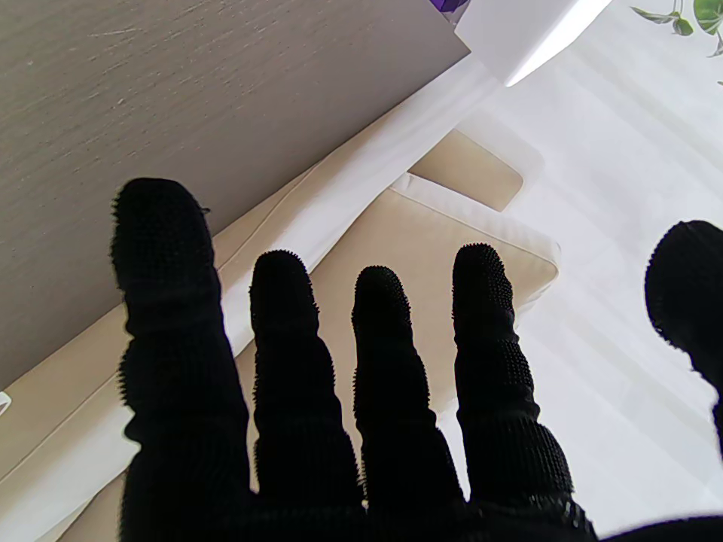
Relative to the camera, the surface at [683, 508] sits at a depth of 15.7 inches.
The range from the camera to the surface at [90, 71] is 7.5 inches.
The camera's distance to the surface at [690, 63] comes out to 23.8 inches.
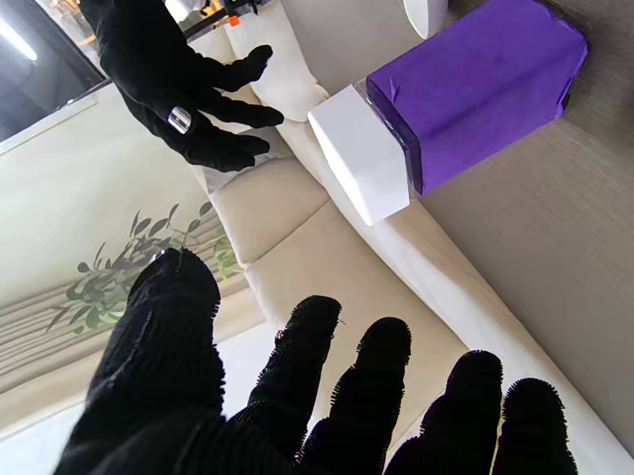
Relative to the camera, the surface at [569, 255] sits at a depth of 11.1 inches.
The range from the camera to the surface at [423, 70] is 7.5 inches.
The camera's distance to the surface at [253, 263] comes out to 24.4 inches.
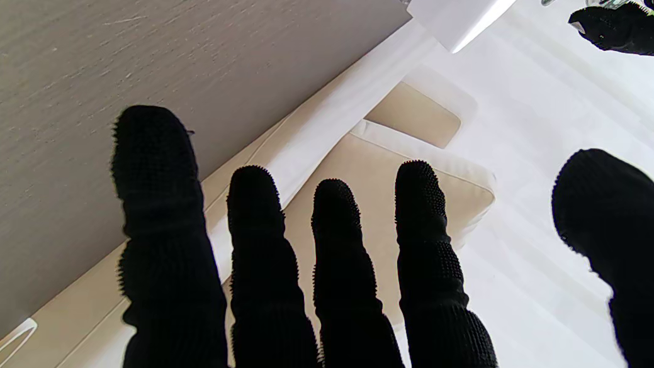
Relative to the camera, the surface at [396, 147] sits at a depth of 18.9 inches.
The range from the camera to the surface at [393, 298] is 15.9 inches.
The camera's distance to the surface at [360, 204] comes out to 17.2 inches.
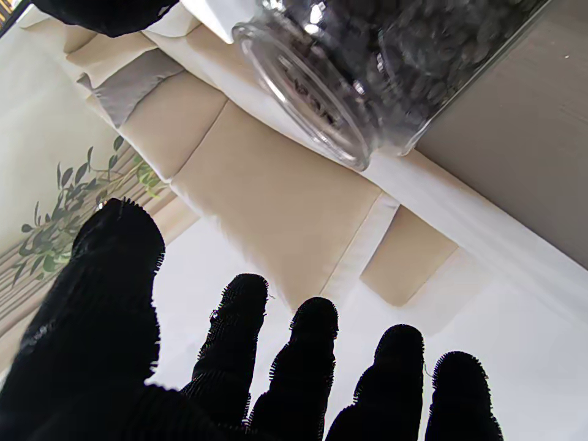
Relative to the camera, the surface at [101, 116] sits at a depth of 30.2 inches.
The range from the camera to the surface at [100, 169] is 28.1 inches.
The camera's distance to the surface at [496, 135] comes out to 12.8 inches.
